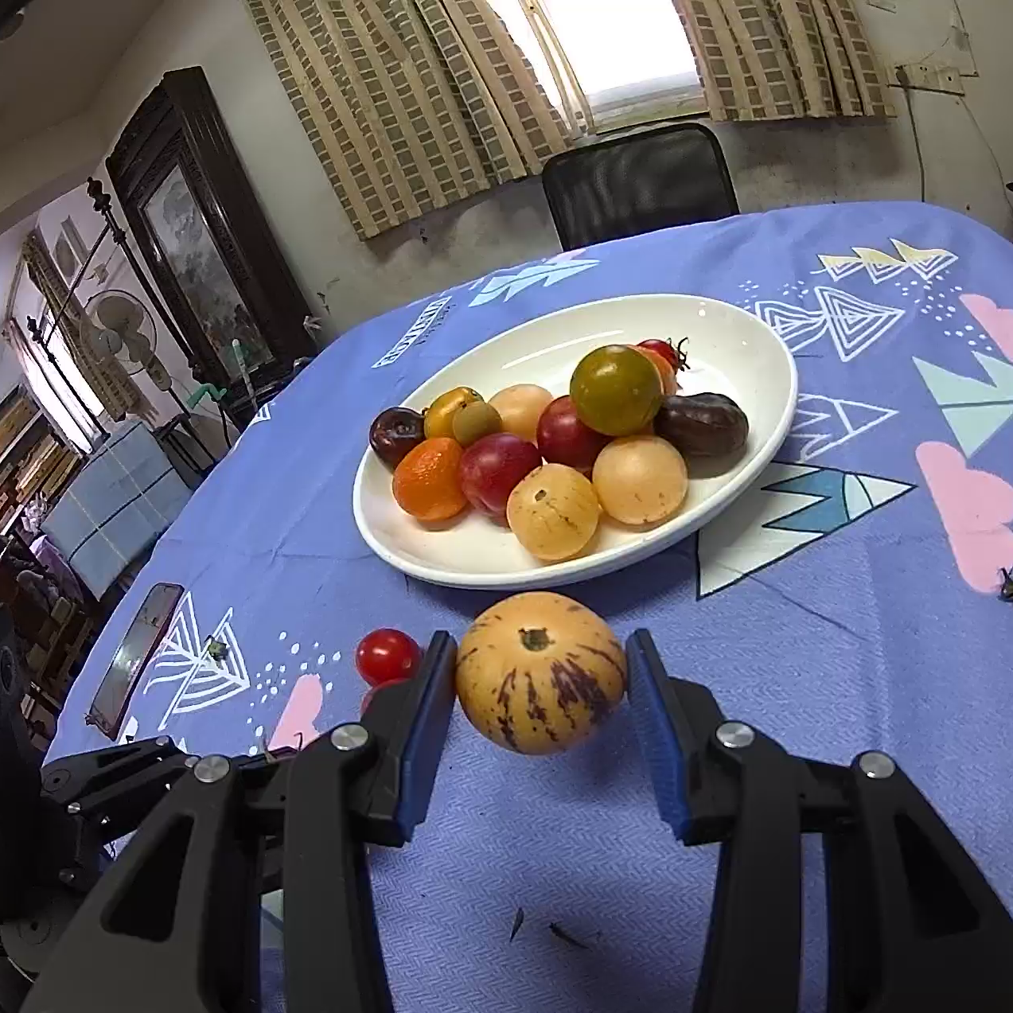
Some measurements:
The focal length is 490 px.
If the white plate at (738, 357) stays put, which way does the yellow-green fruit at (539, 676) go to reach it, right or left? -> right
Is the yellow-green fruit at (539, 676) narrower than 7 cm or not? -> yes
Which way must the white plate at (738, 357) move to reach the dark purple fruit at (398, 429), left or right? -> left
In this wrist-camera image, is the yellow-green fruit at (539, 676) farther from the camera than the white plate at (738, 357) or closer to it? -> closer
In the wrist camera image, does the white plate at (738, 357) need to be moved right or left to be at the red tomato at (389, 655)? -> left
